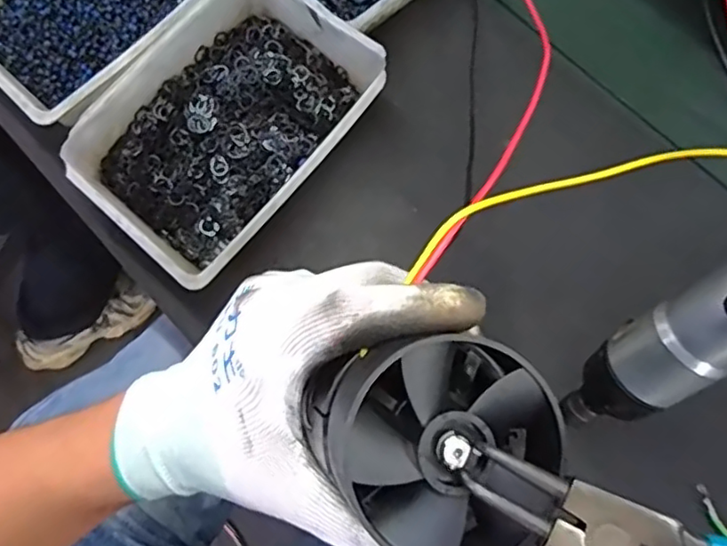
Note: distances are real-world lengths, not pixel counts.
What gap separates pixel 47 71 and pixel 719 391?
57.7cm

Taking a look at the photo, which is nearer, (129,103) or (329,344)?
(329,344)

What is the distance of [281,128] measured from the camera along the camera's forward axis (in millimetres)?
435

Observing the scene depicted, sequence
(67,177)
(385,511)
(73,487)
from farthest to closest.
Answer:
(67,177) → (73,487) → (385,511)

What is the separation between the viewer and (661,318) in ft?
1.048

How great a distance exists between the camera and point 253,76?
0.437 metres

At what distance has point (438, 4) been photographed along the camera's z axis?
474mm

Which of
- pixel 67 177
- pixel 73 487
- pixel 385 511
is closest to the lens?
pixel 385 511

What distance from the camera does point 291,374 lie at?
9.08 inches

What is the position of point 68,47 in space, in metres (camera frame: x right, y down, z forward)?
(-0.227, -0.173, 0.440)

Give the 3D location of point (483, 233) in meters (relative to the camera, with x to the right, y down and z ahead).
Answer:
(0.076, -0.028, 0.426)

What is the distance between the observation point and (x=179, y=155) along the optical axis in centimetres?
42.1

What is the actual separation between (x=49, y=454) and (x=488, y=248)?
0.291m

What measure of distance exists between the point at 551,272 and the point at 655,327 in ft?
0.332

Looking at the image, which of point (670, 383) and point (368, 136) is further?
point (368, 136)

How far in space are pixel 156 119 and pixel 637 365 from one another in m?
0.334

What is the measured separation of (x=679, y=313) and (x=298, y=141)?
0.831 feet

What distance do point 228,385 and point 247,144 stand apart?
0.230 m

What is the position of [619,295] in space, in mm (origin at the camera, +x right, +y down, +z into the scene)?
(152, 11, 405)

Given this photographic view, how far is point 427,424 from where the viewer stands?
0.642ft

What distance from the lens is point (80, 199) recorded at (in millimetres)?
399

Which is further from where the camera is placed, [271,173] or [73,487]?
[271,173]

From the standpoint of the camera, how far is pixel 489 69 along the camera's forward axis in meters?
0.465
